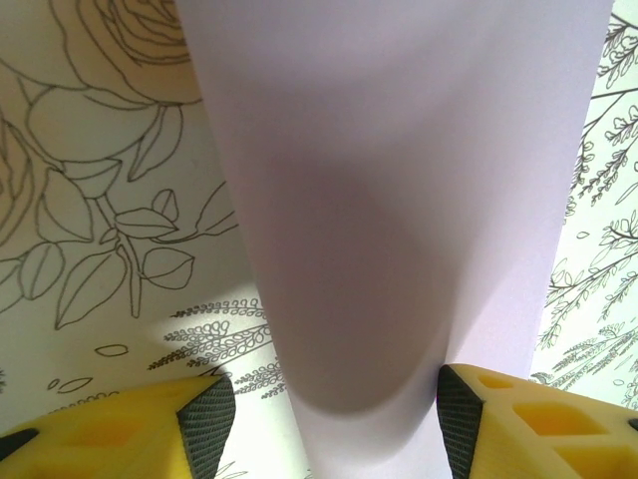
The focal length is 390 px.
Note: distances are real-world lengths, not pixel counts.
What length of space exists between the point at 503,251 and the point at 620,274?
0.235 ft

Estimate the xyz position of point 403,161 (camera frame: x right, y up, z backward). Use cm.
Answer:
(1.6, 1.5, -7.6)

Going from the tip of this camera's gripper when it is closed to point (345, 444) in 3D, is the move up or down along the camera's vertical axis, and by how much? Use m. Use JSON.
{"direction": "down", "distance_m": 0.025}

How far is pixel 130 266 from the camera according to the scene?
6.8cm

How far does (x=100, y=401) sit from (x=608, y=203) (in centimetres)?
14.1

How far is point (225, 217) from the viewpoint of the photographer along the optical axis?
0.07m

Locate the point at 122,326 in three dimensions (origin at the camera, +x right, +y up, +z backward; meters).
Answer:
(-0.038, -0.016, -0.073)

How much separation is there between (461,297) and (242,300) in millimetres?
57

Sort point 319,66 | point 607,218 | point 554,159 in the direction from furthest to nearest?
point 607,218, point 554,159, point 319,66

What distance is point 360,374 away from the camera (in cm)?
9.9

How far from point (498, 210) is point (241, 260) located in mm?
63

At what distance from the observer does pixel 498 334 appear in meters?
0.12

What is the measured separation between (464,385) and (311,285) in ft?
0.12

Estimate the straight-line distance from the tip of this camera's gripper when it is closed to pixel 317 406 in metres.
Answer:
0.01

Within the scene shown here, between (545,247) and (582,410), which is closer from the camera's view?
(582,410)

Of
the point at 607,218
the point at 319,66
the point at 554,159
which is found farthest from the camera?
the point at 607,218

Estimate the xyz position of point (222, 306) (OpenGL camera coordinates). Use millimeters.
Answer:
(-20, -14, -80)

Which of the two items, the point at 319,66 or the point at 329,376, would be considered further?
the point at 329,376

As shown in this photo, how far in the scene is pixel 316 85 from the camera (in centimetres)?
6.3

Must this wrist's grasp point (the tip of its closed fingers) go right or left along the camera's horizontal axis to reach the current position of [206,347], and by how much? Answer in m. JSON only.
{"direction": "left", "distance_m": 0.027}

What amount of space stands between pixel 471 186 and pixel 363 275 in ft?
0.10

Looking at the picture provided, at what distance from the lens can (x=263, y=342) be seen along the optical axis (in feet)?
0.29

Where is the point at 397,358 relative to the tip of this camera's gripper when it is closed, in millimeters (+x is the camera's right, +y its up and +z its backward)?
(17, 4, -6)

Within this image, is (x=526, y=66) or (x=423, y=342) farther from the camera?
(x=423, y=342)

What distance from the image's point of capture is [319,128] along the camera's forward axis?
2.62 inches

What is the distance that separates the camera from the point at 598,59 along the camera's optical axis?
0.285 ft

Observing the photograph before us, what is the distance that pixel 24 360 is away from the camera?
69mm
